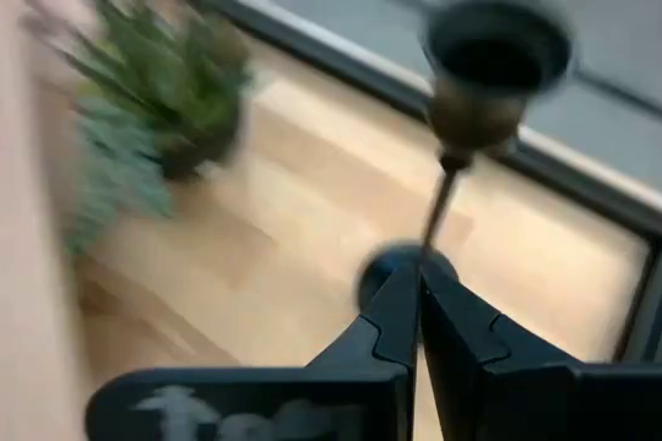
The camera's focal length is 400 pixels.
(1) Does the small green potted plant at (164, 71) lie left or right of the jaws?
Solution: left
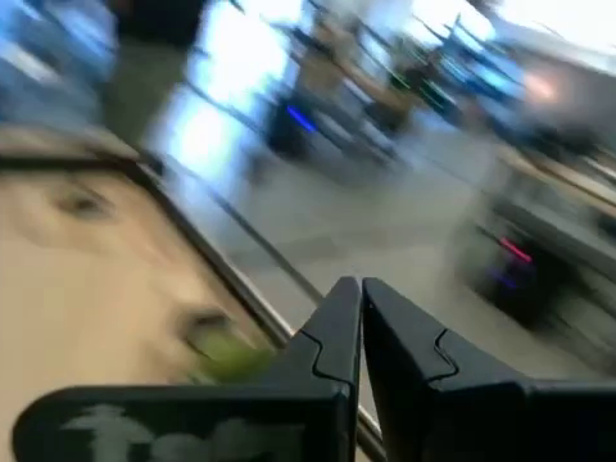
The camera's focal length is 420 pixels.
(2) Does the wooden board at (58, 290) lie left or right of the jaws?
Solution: left
